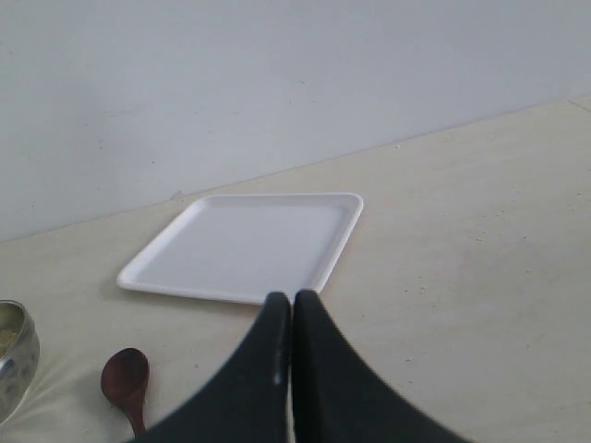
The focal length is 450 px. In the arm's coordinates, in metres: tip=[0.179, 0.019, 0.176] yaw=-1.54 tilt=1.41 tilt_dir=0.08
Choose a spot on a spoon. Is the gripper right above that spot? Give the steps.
Spoon: pixel (126, 371)
Where the gripper would land: below the picture
Offset right in the picture: about -0.201 m
Offset up in the picture: about 0.179 m
Picture right, in the arm's axes = (cos(yaw), sin(yaw)) = (cos(-1.54), sin(-1.54)) = (0.031, -1.000)
Picture up, in the arm's axes = (-sin(yaw), cos(yaw)) = (1.000, 0.031)
Move = offset right * picture right + offset up * picture up = -0.201 * (0.031, -1.000) + 0.179 * (1.000, 0.031) = (0.173, 0.207) m
Goal = tip + move = (0.179, 0.019) + (0.173, 0.207) = (0.352, 0.226) m
Length of the move = sqrt(0.173^2 + 0.207^2) = 0.270 m
Lined up (within 0.02 m)? 0.270 >= 0.02, so no
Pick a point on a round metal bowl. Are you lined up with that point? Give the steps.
Round metal bowl: pixel (19, 360)
Where the gripper would land: below the picture
Offset right in the picture: about -0.287 m
Offset up in the picture: about 0.186 m
Picture right, in the arm's axes = (cos(yaw), sin(yaw)) = (cos(-1.54), sin(-1.54)) = (0.031, -1.000)
Picture up, in the arm's axes = (-sin(yaw), cos(yaw)) = (1.000, 0.031)
Move = offset right * picture right + offset up * picture up = -0.287 * (0.031, -1.000) + 0.186 * (1.000, 0.031) = (0.177, 0.293) m
Goal = tip + move = (0.179, 0.019) + (0.177, 0.293) = (0.356, 0.312) m
Length of the move = sqrt(0.177^2 + 0.293^2) = 0.342 m
Lined up (within 0.02 m)? 0.342 >= 0.02, so no
